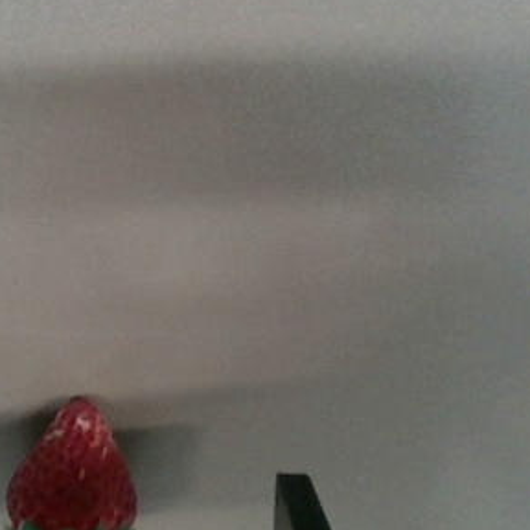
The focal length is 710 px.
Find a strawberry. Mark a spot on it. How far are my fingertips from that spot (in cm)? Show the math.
Where the fingertips would meet: at (130, 503), depth ≈ 16.4 cm
Strawberry: at (72, 494), depth ≈ 15.7 cm
Ahead = object depth - fingertip depth = 15.7 - 16.4 = -0.7 cm
Right of the fingertips ≈ -1.2 cm
Down from the fingertips ≈ -0.4 cm
Straight-line distance = √(ahead² + right² + down²) = √((-0.7)² + (-1.2)² + (-0.4)²) = 1.4 cm
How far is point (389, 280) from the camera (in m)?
0.173
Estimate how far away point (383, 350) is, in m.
0.179
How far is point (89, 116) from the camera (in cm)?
15.4
